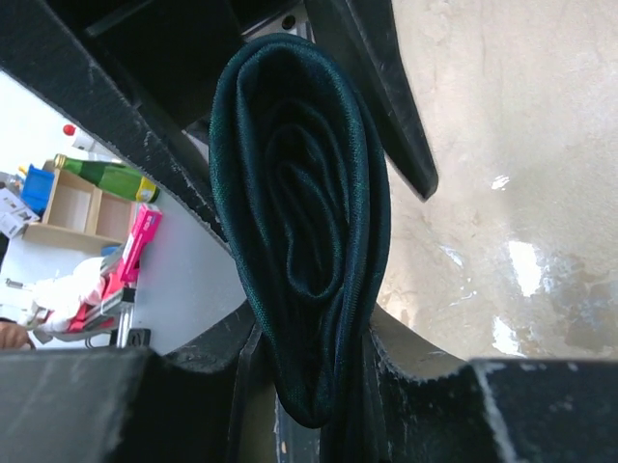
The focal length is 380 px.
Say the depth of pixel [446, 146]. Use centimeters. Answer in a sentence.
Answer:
Looking through the camera, pixel [446, 146] is about 31.3 cm away.
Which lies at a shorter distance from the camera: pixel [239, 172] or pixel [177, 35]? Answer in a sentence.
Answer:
In this photo, of pixel [239, 172] and pixel [177, 35], the one closer to the camera is pixel [239, 172].
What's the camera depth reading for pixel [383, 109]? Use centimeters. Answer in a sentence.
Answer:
Pixel [383, 109] appears at a camera distance of 10.8 cm.
